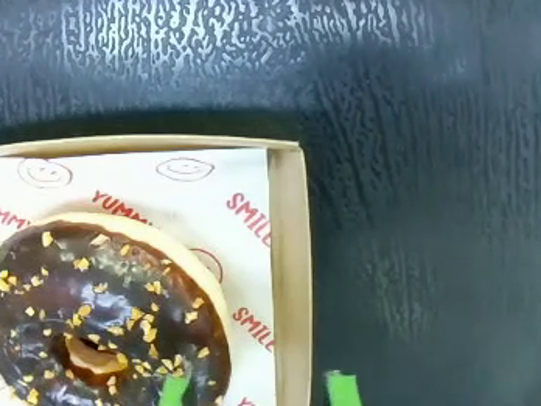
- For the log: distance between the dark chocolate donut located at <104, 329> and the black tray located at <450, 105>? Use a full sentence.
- The distance of the dark chocolate donut located at <104, 329> from the black tray located at <450, 105> is about 12.9 centimetres.
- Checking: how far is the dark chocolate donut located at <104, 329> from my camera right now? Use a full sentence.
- The dark chocolate donut located at <104, 329> sits 16.2 centimetres from the camera.
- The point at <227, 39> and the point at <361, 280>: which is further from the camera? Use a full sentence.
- Of the point at <227, 39> and the point at <361, 280>, the one sitting further away is the point at <361, 280>.
